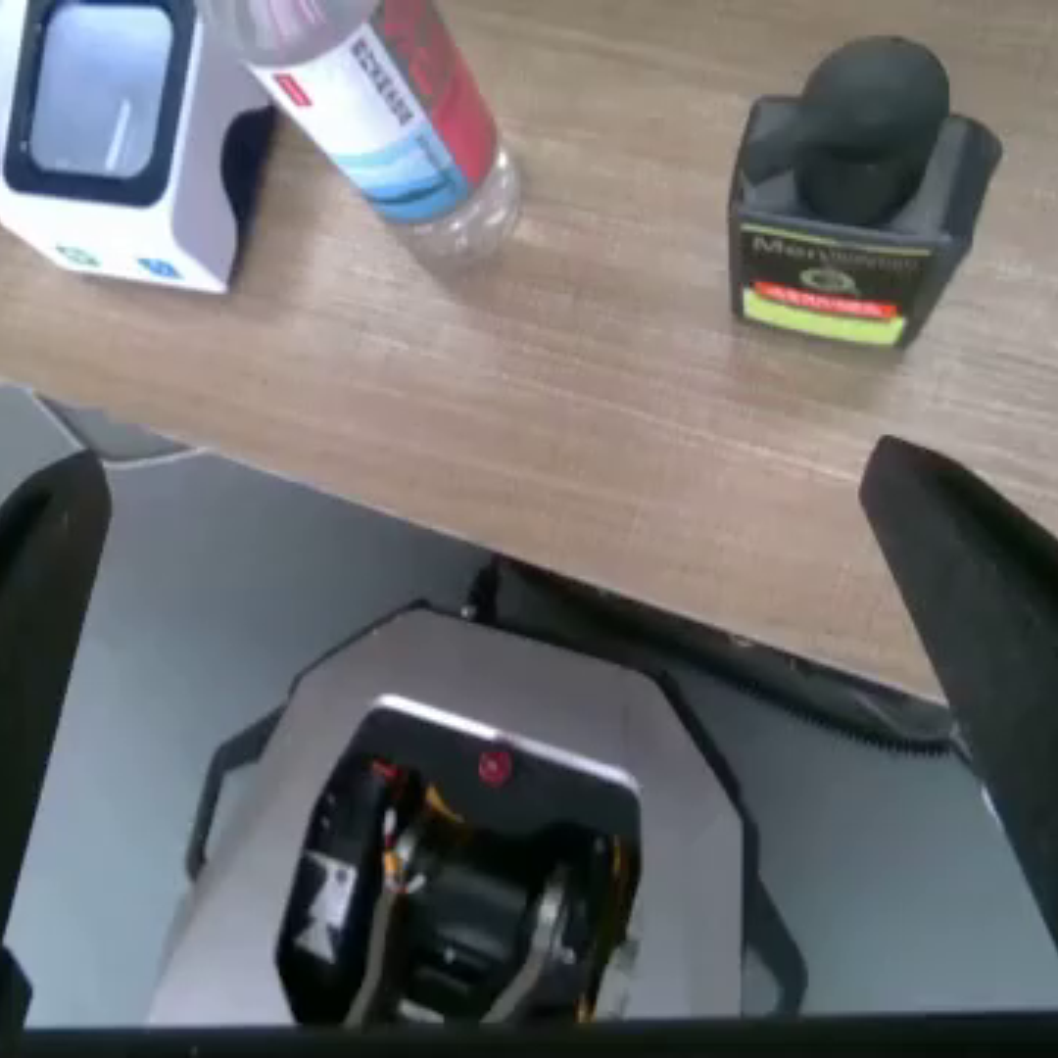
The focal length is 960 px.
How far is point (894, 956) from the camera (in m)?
0.99
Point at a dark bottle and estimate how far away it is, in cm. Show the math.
Pixel: (868, 166)
Edges: (741, 158), (978, 217)
Size in pixels = sqrt((978 - 741)^2 + (217 - 158)^2) = 244 px
Actual size ≈ 6.2 cm
Distance from the camera = focal length * actual size / size in pixels = 960 * 6.2 / 244 = 24.4 cm
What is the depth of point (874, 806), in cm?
100.6
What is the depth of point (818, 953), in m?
1.01
